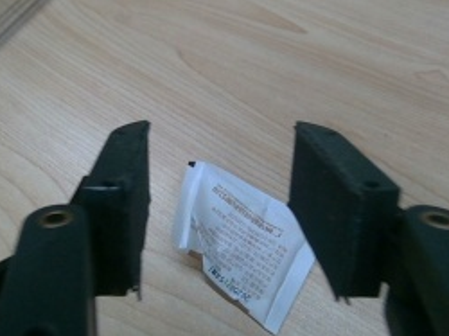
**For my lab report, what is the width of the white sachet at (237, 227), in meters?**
0.045 m

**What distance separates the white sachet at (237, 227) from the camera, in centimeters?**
16.7 cm

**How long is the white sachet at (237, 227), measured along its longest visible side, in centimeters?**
6.3 cm

